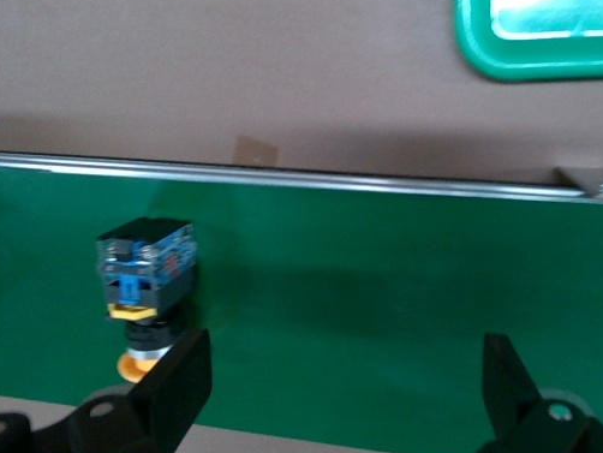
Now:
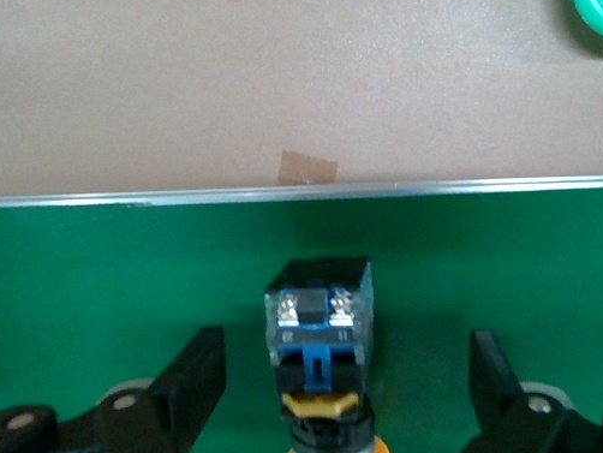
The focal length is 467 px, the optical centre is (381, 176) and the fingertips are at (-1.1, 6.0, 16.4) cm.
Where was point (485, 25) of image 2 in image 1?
[398, 48]
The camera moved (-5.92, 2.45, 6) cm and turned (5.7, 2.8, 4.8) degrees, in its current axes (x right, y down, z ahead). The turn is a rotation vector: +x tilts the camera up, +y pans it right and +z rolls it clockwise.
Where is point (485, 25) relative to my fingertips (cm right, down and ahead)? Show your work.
Same point in image 1: (398, 48)
Lens distortion: small
With the camera's turn undone = (398, 48) rotated by (-5.7, -2.8, -4.8) degrees = (366, 97)
Disparity in x = 366 - 485 = -119 px
Pixels from centre = 366 - 381 = -15 px
Depth = (focal length * move right - pixels from centre * move ahead) / disparity = (467 * (-5.92) - (-15) * 6) / (-119) = (-2764.64 - (-90)) / (-119) = -2674.64 / (-119) = 22.5 cm
Right of the camera = (x - centre x) * depth / focal length = (485 - 381) * 22.5 / 467 = 5.0 cm
Down from the camera = (y - centre y) * depth / focal length = (25 - 176) * 22.5 / 467 = -7.3 cm
From the fingertips = (right, down, depth) - fingertips = (5.0, -7.3, 22.5) - (-1.1, 6.0, 16.4) = (6.1, -13.3, 6.1) cm
Between the fingers? no
